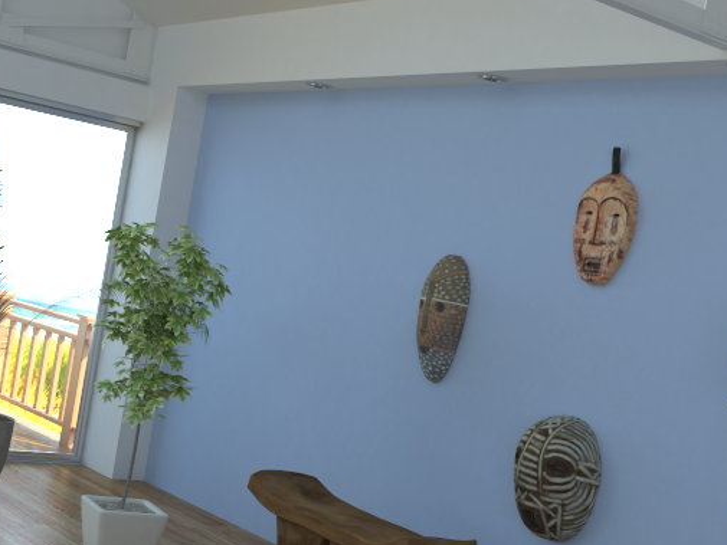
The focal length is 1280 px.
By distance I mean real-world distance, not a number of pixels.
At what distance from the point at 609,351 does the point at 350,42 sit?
2.00 m

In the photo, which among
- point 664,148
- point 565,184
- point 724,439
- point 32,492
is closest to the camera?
point 724,439

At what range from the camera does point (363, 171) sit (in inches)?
233

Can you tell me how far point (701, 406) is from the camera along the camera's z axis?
430 cm

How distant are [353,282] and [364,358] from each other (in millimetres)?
374

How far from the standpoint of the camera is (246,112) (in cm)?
679

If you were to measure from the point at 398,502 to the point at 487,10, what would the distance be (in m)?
2.07

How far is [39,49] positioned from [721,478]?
4.37 metres

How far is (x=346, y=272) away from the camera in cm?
592

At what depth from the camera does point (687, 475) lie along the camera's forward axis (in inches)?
170

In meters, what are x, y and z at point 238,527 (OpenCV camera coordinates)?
(-0.62, 1.27, 6.30)

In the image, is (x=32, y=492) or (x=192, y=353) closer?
(x=32, y=492)

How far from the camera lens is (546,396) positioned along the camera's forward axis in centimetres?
485

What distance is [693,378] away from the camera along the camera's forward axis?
4.34 meters

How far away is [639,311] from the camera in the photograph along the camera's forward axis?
179 inches

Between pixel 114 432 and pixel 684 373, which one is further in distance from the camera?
pixel 114 432

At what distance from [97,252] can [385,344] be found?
2.34m

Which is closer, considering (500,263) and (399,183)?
(500,263)

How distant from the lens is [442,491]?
521cm

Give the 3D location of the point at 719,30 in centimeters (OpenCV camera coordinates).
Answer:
(113, -77, 412)

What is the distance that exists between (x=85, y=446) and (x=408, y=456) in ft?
8.53

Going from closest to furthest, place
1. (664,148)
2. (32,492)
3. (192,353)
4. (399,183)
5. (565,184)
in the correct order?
(664,148) < (565,184) < (399,183) < (32,492) < (192,353)

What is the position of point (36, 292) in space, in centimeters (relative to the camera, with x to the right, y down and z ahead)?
(-183, 11, 706)
